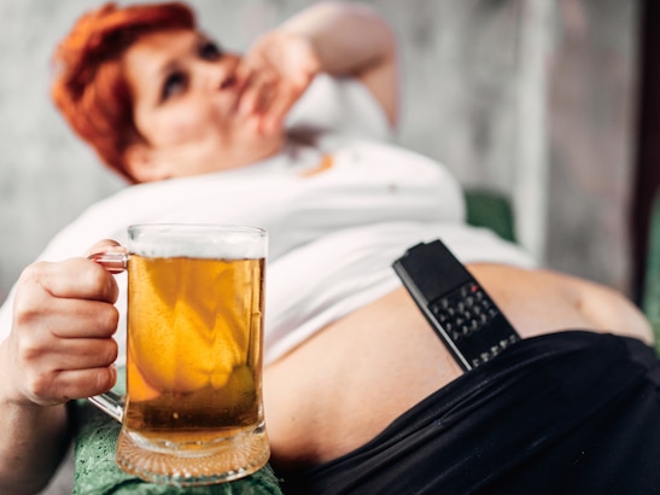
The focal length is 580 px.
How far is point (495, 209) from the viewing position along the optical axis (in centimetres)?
150

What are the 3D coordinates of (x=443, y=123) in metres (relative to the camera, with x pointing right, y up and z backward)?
(0.43, 0.47, -2.18)

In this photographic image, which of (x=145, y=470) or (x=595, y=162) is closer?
(x=145, y=470)

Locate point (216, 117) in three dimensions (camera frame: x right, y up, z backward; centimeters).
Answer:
(-21, 24, -105)

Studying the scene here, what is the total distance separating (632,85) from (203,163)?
2.08 m

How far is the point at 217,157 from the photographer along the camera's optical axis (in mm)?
1060

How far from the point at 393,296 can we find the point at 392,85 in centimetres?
81

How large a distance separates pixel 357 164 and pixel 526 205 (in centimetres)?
146

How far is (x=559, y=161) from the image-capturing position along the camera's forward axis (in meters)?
2.29

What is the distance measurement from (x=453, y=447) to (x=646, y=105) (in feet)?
8.15

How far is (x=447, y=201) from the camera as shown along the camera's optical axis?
107 centimetres

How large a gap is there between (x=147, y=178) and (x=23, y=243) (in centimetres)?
73

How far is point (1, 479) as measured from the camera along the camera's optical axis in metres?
0.67

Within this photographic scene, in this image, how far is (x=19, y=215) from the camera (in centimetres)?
163

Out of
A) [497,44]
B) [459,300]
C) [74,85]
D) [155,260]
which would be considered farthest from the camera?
[497,44]

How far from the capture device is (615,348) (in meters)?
0.75

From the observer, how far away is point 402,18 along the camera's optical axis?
2.08 meters

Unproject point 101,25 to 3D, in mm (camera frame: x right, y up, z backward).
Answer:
(-409, 397, -1029)

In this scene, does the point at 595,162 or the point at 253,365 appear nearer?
the point at 253,365

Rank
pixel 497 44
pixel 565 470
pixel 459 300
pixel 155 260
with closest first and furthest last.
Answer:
pixel 155 260
pixel 565 470
pixel 459 300
pixel 497 44

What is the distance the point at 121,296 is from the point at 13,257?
1.14 metres

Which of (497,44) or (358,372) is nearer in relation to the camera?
(358,372)

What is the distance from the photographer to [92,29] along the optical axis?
103 cm
